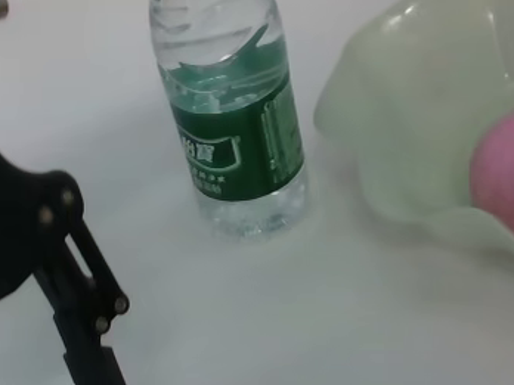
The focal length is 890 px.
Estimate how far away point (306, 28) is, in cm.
59.0
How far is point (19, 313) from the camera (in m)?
0.47
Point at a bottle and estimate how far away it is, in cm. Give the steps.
Position in the image: (219, 43)
Edges: (170, 104), (290, 84)
Size in the image = sqrt((290 - 170)^2 + (104 - 84)^2) = 122 px
Physical size: about 5.6 cm
Distance from the camera = focal length * physical size / size in the image = 890 * 5.6 / 122 = 40.9 cm
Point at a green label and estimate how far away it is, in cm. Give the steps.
Position in the image: (245, 151)
Edges: (188, 160), (299, 128)
Size in the image = sqrt((299 - 188)^2 + (160 - 128)^2) = 116 px
Physical size: about 5.5 cm
Distance from the camera = focal length * physical size / size in the image = 890 * 5.5 / 116 = 42.2 cm
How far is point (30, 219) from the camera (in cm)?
27.2
